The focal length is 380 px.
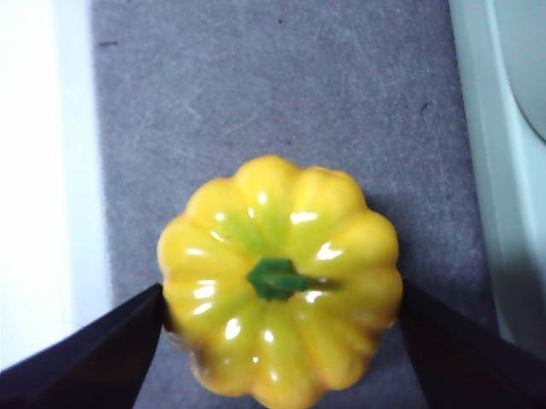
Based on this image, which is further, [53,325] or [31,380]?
[53,325]

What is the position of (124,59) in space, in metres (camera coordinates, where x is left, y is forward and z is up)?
(0.069, 0.173, 0.064)

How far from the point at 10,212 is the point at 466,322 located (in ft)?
0.600

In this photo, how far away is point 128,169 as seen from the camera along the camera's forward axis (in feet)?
0.553

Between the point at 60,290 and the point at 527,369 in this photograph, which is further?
the point at 60,290

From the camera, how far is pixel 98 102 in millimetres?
172

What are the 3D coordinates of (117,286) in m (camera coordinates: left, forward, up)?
(0.069, 0.165, -0.036)

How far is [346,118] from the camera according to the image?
16.4cm

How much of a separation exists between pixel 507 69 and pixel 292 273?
8.0 centimetres

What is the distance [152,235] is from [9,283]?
0.218 ft

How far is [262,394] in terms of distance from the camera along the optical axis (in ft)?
0.322

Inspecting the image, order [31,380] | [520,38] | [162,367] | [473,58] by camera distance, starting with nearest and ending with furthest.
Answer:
[31,380] < [520,38] < [473,58] < [162,367]

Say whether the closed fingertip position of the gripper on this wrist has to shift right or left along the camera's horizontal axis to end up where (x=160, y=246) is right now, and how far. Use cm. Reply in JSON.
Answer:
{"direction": "left", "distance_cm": 3.5}

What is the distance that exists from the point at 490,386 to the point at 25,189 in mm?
186

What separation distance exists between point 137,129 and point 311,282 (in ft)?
0.369

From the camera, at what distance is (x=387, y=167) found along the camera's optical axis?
0.161 metres

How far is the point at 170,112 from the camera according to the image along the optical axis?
0.169 m

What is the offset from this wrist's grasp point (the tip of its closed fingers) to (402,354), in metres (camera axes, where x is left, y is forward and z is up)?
(-0.048, 0.032, -0.031)

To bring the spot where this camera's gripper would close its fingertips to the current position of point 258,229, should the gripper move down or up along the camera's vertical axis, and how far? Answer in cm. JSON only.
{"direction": "up", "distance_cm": 2.2}

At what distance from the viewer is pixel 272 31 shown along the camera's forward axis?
0.169 meters

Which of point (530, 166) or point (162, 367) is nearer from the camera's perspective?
point (530, 166)

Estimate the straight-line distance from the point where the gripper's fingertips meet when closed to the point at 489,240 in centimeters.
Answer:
6.9

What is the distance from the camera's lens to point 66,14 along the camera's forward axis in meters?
0.176

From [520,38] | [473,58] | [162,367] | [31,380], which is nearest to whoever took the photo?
[31,380]

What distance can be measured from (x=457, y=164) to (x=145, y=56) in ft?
0.467

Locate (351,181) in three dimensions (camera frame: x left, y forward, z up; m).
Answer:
(-0.021, 0.113, 0.007)

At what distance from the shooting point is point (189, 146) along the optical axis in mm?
167
